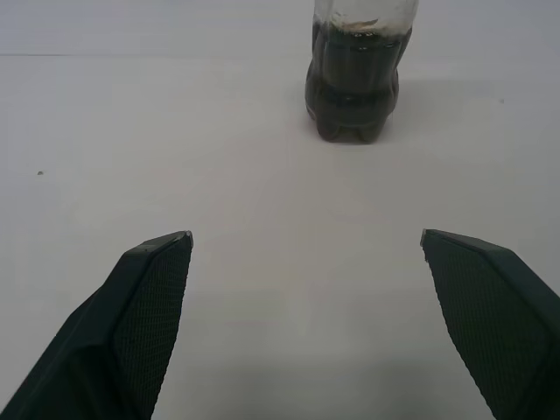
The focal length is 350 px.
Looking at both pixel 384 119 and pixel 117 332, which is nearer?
pixel 117 332

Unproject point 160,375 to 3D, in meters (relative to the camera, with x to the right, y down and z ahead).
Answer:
(-0.026, 0.035, 0.074)

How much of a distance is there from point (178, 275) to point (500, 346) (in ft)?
0.247

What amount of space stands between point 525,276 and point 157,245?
0.265 feet

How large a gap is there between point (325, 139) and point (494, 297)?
169 millimetres

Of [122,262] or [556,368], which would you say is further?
[122,262]

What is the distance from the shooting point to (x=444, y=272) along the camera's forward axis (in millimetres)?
89

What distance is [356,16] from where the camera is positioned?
0.164 meters

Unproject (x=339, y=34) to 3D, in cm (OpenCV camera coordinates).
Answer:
(3.0, -9.0, 17.2)

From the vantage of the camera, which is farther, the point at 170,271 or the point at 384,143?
the point at 384,143

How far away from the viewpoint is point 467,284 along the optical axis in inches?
3.15

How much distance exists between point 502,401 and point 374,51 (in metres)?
0.160

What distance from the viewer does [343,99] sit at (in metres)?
0.196

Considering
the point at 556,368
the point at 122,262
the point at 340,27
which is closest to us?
the point at 556,368

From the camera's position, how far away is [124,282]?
0.068m

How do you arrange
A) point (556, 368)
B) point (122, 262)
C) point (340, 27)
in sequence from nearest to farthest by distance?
point (556, 368), point (122, 262), point (340, 27)

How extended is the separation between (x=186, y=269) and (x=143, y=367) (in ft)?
0.110

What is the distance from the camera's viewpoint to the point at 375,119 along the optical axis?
0.204 metres

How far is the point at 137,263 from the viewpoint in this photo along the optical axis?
73 millimetres

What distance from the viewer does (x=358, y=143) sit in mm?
222

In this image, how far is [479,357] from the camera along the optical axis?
0.074 metres

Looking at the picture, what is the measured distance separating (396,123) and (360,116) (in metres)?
0.045

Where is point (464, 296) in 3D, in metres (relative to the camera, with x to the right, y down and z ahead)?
(0.044, 0.020, 0.081)
